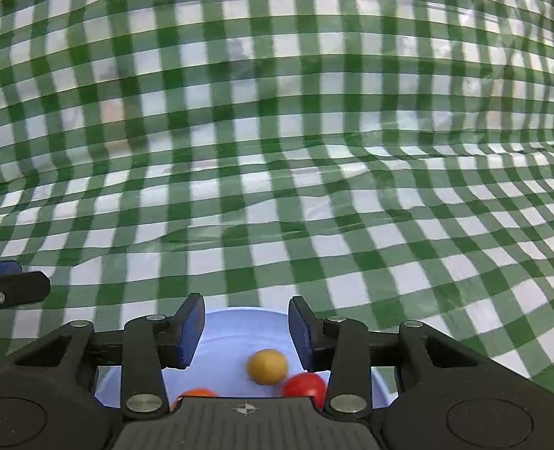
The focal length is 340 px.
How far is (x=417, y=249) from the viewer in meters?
0.327

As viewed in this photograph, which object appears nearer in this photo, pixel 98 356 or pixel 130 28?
pixel 98 356

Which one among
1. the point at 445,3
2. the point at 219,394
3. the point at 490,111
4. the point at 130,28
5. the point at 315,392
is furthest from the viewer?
the point at 490,111

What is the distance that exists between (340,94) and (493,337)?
363mm

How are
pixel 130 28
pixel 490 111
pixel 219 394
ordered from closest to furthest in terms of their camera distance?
pixel 219 394, pixel 130 28, pixel 490 111

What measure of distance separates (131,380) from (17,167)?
511 millimetres

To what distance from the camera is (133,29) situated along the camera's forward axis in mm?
365

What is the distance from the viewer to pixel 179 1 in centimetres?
36.4

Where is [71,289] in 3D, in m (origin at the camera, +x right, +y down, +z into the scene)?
(-0.198, 0.064, 0.289)

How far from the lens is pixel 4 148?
15.32 inches

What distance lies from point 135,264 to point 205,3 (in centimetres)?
33.4

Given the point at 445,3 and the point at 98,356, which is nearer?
the point at 98,356

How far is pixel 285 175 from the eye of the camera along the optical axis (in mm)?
414

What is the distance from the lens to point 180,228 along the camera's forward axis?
362 mm

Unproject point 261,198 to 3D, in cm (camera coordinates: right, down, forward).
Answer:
(-1.8, -3.0, 38.8)

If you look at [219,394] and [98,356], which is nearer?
[98,356]

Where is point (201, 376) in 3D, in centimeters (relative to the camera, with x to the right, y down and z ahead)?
(-5.4, 11.2, 23.3)

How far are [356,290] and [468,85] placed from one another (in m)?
0.404

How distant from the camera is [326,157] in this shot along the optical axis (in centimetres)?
45.6

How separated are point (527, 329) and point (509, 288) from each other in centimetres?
4.8

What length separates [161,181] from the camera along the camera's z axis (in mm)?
411

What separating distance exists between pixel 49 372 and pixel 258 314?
0.202 metres

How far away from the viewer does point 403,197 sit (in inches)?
15.62
